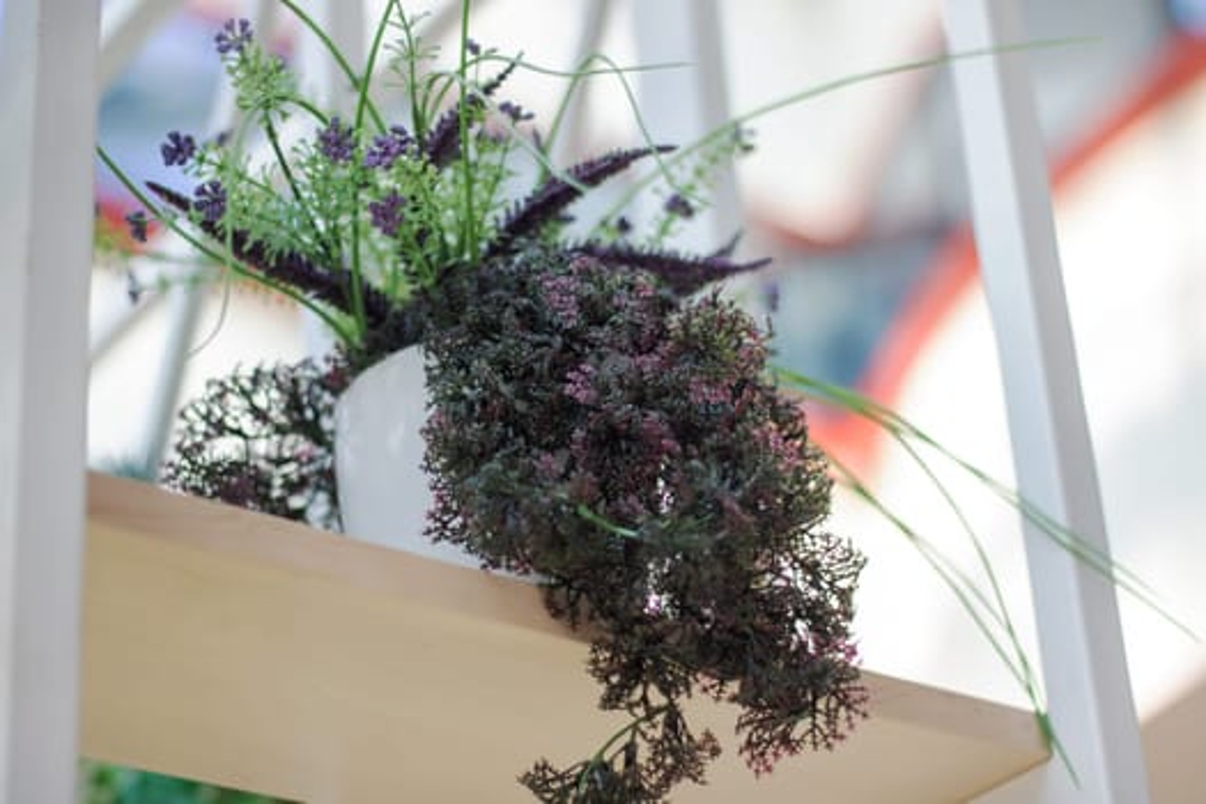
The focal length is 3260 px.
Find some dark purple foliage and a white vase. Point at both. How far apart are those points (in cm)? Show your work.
Dark purple foliage: at (263, 442), depth ≈ 211.5 cm
White vase: at (387, 458), depth ≈ 195.4 cm
Gap in the image plane ≈ 9.1 cm
Depth gap = 211.5 - 195.4 = 16.1 cm
Distance = sqrt(gap in the image plane^2 + depth gap^2) = sqrt(9.1^2 + 16.1^2) = 18.5 cm
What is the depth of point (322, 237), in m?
1.989
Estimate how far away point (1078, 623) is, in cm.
206.7
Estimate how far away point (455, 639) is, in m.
1.822
